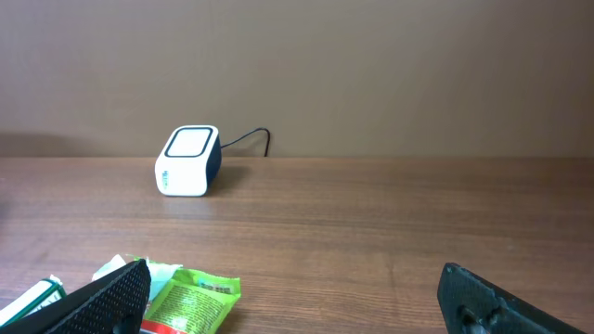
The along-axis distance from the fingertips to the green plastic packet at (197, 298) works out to 12.2 centimeters.
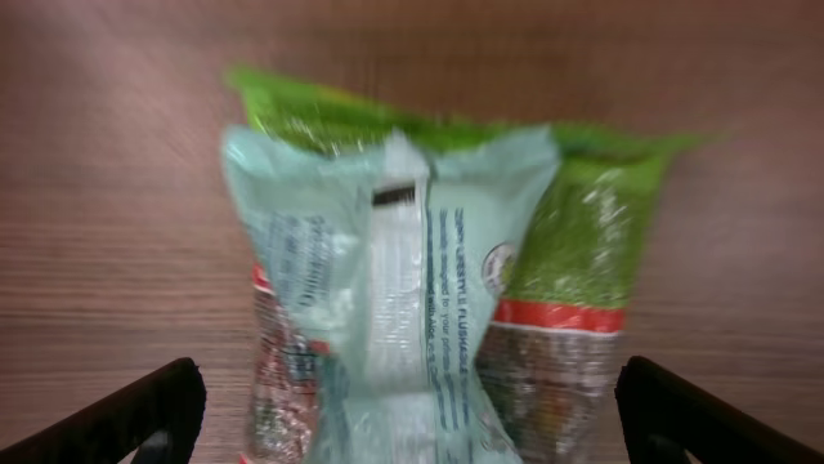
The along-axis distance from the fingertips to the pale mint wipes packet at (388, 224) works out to 2.5 centimeters.
